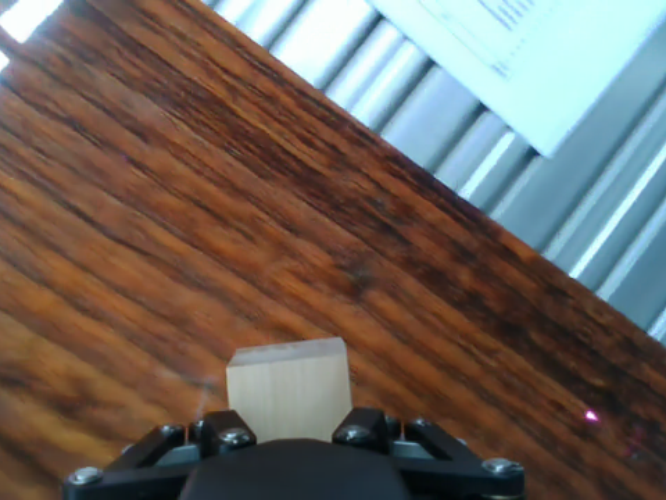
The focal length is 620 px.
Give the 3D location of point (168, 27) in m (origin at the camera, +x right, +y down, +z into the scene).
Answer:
(-0.095, -0.129, 0.360)

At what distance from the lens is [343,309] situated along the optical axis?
1.201 ft

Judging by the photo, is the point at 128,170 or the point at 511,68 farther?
the point at 511,68

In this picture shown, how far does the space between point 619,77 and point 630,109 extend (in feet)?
0.067

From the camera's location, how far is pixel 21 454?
0.346 metres

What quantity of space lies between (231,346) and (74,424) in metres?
0.097

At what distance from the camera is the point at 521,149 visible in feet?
1.247

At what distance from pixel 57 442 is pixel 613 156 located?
1.196 feet

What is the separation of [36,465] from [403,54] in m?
0.316

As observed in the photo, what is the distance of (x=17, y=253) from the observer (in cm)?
34.8

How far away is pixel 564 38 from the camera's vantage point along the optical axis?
38.4cm

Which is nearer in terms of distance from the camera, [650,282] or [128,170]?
[128,170]

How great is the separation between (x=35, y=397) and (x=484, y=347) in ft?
0.849

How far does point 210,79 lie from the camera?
0.361 m

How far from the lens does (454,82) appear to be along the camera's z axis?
377 mm

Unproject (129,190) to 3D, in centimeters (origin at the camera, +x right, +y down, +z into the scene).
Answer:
(-11.7, -3.4, 35.5)

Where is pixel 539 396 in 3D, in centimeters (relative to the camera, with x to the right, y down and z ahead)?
(12.1, 8.6, 37.6)

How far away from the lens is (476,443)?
0.371 meters

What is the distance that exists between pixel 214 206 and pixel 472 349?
0.566 feet

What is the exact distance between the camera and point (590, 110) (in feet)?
1.263
